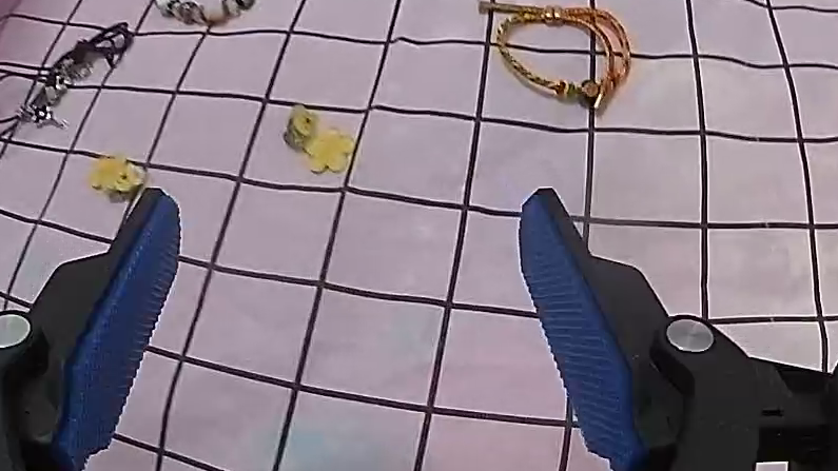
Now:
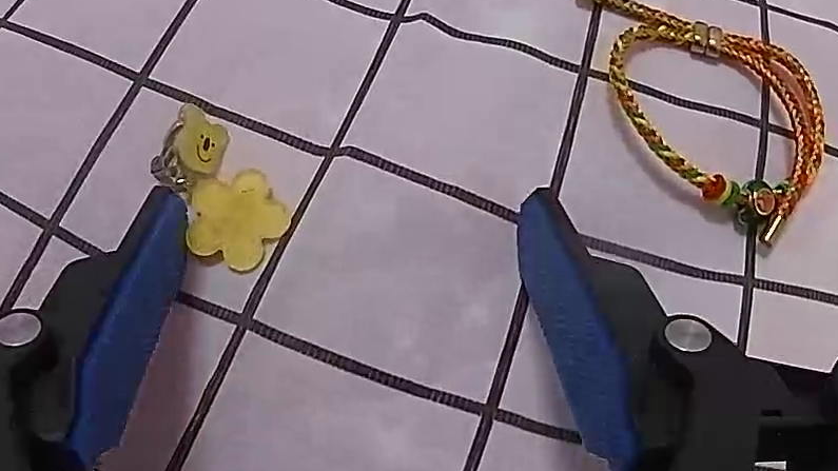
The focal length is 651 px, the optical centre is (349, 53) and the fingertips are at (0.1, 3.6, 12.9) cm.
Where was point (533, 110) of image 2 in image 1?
[464, 68]
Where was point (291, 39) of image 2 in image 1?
[337, 65]
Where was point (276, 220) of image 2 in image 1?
[349, 145]
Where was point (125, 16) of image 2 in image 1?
[247, 73]
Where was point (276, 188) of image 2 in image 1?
[345, 132]
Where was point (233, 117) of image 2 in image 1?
[316, 107]
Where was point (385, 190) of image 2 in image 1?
[398, 120]
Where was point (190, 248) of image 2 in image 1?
[311, 169]
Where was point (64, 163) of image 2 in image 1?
[237, 148]
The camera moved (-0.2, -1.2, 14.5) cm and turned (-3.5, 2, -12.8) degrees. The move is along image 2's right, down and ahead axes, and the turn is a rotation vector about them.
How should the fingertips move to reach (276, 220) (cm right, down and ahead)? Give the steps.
Same point in image 1: (349, 145)
Lens distortion: small
With the camera's turn undone = (349, 145) rotated by (3.5, -2, 12.8) degrees = (311, 100)
Shift in y = 100 - 220 = -120 px
Pixels from centre = 100 - 53 = 47 px
Depth = (focal length × move down - pixels from centre × move ahead) / shift = (651 × (-1.2) - 47 × 14.5) / (-120) = (-781.2 - 681.5) / (-120) = -1462.7 / (-120) = 12.2 cm
Right of the camera = (x - centre x) × depth / focal length = (276 - 349) × 12.2 / 651 = -1.4 cm
Down from the camera = (y - centre y) × depth / focal length = (220 - 53) × 12.2 / 651 = 3.1 cm
Offset = (right, down, depth) - fingertips = (-1.4, 3.1, 12.2) - (0.1, 3.6, 12.9) = (-1.5, -0.5, -0.7) cm
Between the fingers? yes
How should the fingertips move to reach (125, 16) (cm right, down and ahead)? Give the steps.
Same point in image 1: (247, 73)
Lens distortion: small
With the camera's turn undone = (247, 73) rotated by (3.5, -2, 12.8) degrees = (226, 8)
Shift in x = 226 - 125 = 101 px
Pixels from centre = 226 - 349 = -123 px
Depth = (focal length × move right - pixels from centre × move ahead) / shift = (651 × (-0.2) - (-123) × 14.5) / 101 = (-130.2 - (-1783.5)) / 101 = 1653.3 / 101 = 16.4 cm
Right of the camera ≈ -5.9 cm
Down from the camera ≈ -1.0 cm
Offset = (right, down, depth) - fingertips = (-5.9, -1.0, 16.4) - (0.1, 3.6, 12.9) = (-6.0, -4.6, 3.5) cm
Between the fingers? no
